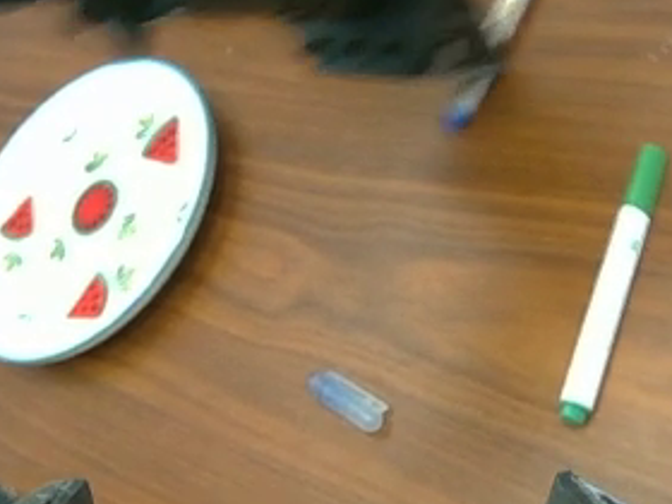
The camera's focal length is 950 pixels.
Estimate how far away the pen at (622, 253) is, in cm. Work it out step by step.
Real size: about 12.4 cm
Opposite edges: (570, 424), (656, 147)
Size in the image = sqrt((656 - 570)^2 + (424 - 147)^2) = 290 px
Distance = focal length * real size / size in the image = 950 * 12.4 / 290 = 40.6 cm
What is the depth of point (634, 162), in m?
0.41
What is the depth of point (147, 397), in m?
0.51
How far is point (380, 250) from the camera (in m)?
0.46
